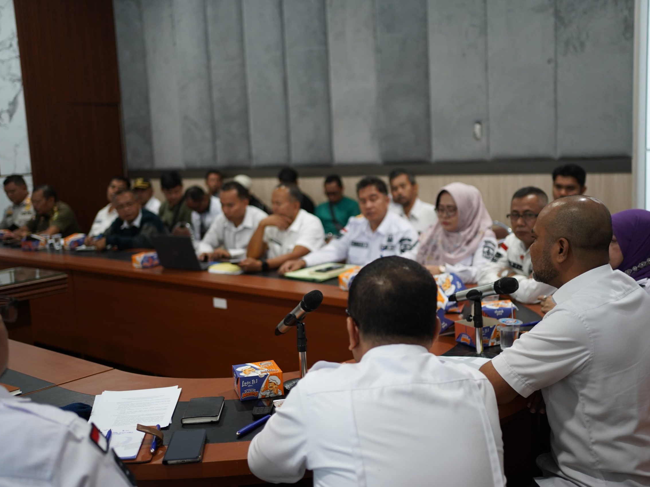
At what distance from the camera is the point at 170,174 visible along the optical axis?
656 cm

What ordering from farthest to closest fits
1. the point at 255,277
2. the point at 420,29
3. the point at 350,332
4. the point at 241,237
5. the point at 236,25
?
the point at 236,25 → the point at 420,29 → the point at 241,237 → the point at 255,277 → the point at 350,332

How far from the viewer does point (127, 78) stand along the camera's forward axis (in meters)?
8.34

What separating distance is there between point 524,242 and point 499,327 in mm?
1052

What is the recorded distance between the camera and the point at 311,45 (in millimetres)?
6508

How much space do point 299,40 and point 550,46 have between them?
2.83 m

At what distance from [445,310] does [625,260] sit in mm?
734

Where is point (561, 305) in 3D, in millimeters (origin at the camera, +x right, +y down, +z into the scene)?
(624, 164, 1510)

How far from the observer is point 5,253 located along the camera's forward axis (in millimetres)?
4907

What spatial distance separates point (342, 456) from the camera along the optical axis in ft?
3.54

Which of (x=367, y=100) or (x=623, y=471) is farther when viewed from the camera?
(x=367, y=100)

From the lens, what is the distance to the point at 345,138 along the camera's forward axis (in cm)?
642

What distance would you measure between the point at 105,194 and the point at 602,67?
6634mm

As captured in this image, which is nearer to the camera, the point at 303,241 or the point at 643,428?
the point at 643,428

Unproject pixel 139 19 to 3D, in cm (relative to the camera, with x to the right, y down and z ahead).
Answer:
(-261, -315, 805)

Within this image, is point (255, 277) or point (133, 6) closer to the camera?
point (255, 277)

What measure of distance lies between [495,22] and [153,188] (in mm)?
5371

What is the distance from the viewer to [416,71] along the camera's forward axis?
5812mm

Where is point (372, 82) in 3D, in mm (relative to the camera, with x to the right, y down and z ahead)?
(511, -1728, 6141)

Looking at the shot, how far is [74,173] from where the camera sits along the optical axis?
26.3 ft

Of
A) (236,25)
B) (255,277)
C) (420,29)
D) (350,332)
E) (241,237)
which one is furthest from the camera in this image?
(236,25)

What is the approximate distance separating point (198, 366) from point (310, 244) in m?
1.16

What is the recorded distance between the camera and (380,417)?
108 cm
